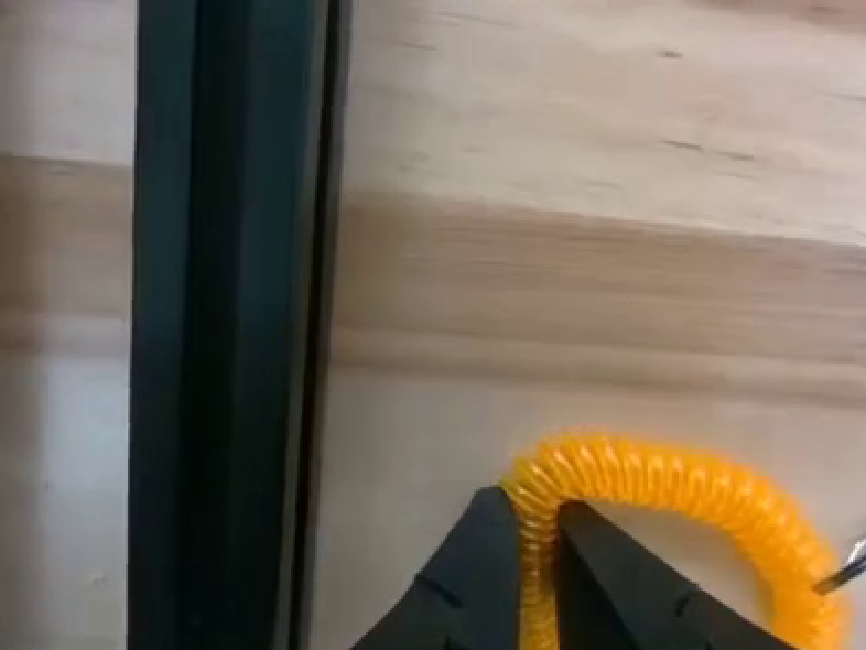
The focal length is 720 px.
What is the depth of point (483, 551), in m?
0.085
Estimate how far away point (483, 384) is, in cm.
10.2
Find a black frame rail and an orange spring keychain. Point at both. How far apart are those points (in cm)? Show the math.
Black frame rail: pixel (239, 58), depth: about 8.3 cm
Orange spring keychain: pixel (631, 472), depth: about 10.0 cm
Gap in the image plane: about 7.0 cm
Depth gap = 10.0 - 8.3 = 1.7 cm
Distance = sqrt(gap in the image plane^2 + depth gap^2) = sqrt(7.0^2 + 1.7^2) = 7.2 cm
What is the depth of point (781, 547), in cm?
10.2
